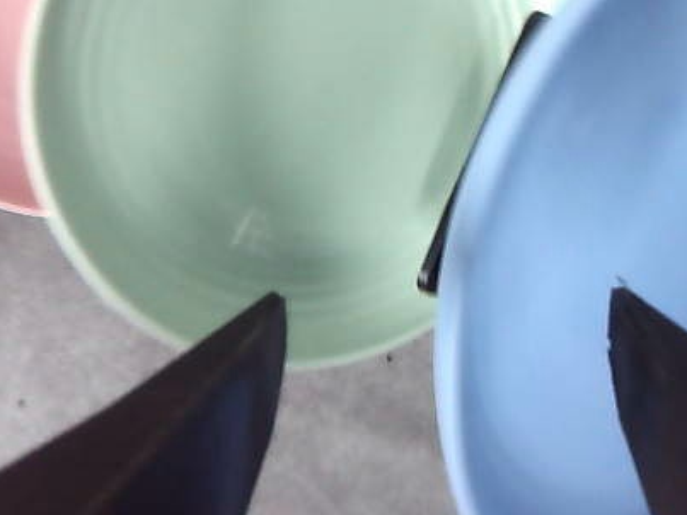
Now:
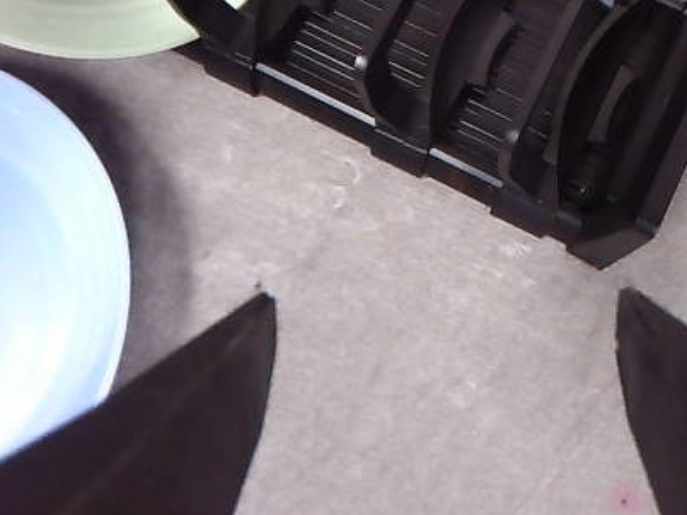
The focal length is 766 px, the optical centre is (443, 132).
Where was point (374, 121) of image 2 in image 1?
hidden
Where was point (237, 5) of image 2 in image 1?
hidden
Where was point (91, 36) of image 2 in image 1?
[373, 330]
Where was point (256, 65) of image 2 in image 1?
hidden
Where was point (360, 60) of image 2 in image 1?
hidden
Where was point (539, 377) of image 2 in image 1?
out of view
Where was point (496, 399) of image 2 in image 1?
out of view
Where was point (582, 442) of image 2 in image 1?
out of view
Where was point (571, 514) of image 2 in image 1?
out of view
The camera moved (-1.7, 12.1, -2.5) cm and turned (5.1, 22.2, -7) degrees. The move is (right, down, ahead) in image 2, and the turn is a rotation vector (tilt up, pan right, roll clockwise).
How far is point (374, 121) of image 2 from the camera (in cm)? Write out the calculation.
In image 1: hidden, so can't triangulate
Depth by eye ≈ 30.3 cm
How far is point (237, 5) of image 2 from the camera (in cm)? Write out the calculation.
In image 1: hidden, so can't triangulate
Depth by eye ≈ 30.6 cm
